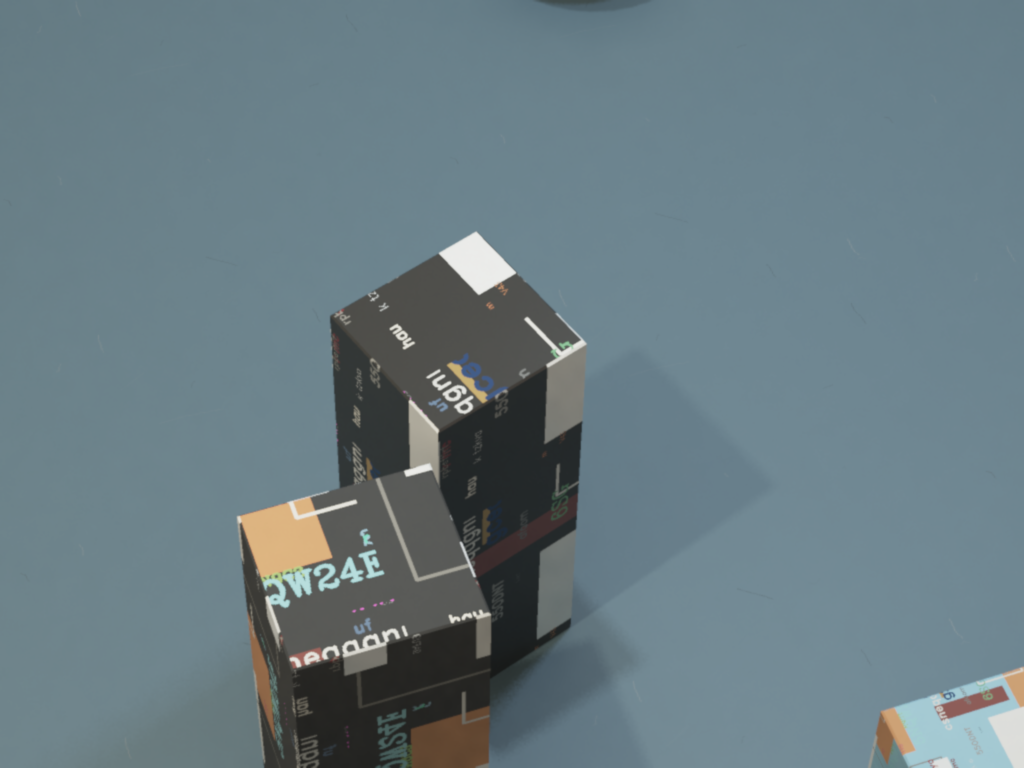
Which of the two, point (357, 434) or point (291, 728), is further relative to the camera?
point (357, 434)

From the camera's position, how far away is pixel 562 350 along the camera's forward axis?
1.08m

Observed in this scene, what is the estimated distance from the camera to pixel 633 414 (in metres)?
1.31

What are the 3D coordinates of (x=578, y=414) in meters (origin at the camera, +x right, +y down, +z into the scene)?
(0.025, 0.012, 1.120)

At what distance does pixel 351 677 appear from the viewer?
1.01 m

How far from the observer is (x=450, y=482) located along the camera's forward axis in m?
1.09

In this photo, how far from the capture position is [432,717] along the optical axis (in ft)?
3.46

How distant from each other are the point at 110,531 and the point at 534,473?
0.767ft

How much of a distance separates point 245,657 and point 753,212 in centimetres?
33.7

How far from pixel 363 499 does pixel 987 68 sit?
0.53 metres

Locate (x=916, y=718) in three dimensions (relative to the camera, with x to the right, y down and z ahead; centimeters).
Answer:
(15.4, 12.7, 111.2)

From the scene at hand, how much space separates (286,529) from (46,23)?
503 millimetres

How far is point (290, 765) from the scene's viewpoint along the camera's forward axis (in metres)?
1.08

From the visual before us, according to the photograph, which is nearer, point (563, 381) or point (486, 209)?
point (563, 381)

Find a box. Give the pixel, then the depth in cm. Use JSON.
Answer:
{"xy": [477, 421], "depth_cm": 107.3}

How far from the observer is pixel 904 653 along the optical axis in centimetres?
123.9

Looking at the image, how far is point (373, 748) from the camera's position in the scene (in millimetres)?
1058
